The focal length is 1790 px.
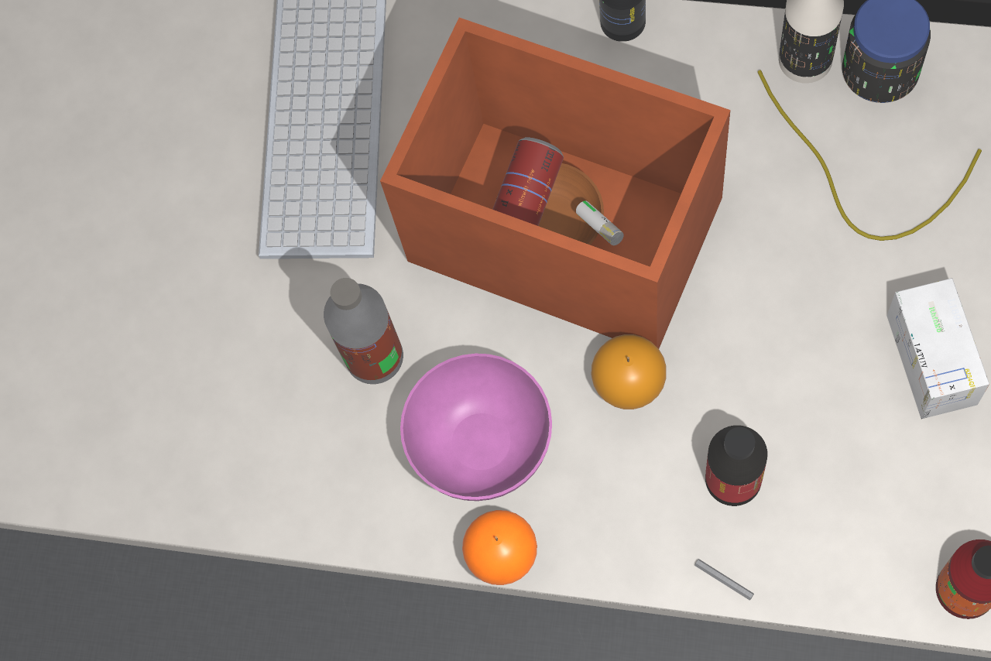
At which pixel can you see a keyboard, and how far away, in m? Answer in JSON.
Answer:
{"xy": [324, 130], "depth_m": 2.056}

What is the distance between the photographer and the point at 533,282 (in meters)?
1.90

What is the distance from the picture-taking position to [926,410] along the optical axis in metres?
1.87

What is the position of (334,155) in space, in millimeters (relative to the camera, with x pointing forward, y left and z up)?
(2047, 185, 201)

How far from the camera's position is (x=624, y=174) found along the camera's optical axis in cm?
202.2

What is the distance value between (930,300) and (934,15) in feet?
1.83

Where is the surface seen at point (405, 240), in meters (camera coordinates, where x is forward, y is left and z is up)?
(1.945, 0.098, 0.098)

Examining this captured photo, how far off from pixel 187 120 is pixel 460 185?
33.6 centimetres

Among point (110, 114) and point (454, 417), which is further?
point (110, 114)

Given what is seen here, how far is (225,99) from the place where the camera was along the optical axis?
209.9 cm

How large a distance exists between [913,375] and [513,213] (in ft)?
1.50

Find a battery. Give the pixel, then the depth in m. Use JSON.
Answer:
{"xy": [599, 223], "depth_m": 1.948}

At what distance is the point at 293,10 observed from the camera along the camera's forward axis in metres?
2.11

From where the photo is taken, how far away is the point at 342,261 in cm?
201.8

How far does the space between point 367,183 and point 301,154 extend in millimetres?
87

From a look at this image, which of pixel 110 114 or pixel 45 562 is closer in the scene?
pixel 110 114

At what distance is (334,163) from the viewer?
6.694 ft

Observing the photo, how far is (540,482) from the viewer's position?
1913 mm

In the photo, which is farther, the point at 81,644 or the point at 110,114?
the point at 81,644
